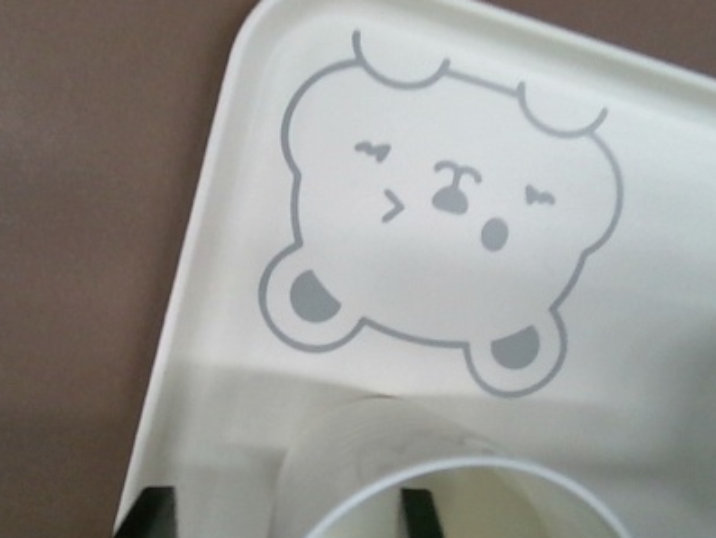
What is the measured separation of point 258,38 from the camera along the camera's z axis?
18.4 centimetres

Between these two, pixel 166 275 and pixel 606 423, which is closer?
pixel 166 275

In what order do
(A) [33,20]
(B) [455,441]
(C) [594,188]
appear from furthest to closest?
(C) [594,188] > (A) [33,20] > (B) [455,441]

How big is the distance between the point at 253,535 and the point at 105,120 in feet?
0.409

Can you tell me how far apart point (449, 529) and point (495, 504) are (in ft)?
0.054

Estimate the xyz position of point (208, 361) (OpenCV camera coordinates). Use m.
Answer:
(-0.042, 0.026, 0.195)

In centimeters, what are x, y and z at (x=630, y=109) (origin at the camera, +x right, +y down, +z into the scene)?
(8.0, -4.7, 21.0)

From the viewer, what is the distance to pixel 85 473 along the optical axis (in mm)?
194

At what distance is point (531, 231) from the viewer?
8.20 inches

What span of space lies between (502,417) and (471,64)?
10.4 cm

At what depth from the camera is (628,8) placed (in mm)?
213

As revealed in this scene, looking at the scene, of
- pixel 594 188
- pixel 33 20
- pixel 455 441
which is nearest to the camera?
pixel 455 441

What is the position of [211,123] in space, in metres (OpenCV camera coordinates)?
(-0.041, -0.040, 0.194)

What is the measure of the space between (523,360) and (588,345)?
0.83 inches

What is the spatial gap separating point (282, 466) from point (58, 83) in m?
0.123

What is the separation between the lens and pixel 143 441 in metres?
0.187

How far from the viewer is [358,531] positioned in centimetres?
19.5

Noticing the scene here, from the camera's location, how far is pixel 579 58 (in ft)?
0.666

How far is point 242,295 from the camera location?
195 mm

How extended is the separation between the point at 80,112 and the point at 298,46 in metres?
0.062

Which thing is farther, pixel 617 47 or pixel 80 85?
pixel 617 47

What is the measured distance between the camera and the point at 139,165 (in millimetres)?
191

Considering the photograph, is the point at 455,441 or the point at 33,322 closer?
the point at 455,441
